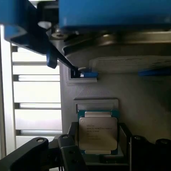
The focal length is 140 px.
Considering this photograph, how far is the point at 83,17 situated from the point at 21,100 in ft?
0.634

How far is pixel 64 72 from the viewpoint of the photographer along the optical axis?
0.186m

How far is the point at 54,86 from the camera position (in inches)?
7.66

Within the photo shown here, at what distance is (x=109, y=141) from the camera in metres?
0.140

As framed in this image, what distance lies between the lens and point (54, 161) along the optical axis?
98 mm

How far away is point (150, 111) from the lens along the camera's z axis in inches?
7.35

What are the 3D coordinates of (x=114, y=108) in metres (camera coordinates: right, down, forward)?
(0.037, 0.030, 0.177)

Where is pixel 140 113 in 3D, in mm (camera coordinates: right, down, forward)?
(74, 37, 187)

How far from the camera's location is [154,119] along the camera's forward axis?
0.615 ft

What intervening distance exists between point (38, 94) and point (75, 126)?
0.088 meters

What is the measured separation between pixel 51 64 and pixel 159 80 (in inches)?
6.53

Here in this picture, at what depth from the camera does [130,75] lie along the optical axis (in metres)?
0.184

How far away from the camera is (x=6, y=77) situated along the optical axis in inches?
7.72

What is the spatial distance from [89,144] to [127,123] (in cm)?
7.2

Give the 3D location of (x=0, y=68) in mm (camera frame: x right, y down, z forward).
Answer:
(-121, -24, 199)

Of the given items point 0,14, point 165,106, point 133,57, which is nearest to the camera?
point 0,14

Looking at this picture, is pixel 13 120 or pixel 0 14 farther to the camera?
pixel 13 120

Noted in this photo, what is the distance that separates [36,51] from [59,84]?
145mm

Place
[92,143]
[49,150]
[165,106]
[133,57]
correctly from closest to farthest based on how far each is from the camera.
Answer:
[133,57], [49,150], [92,143], [165,106]

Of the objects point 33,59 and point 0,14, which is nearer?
point 0,14

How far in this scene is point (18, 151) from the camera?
8.4cm

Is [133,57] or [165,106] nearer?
[133,57]

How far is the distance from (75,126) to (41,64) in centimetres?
10.5
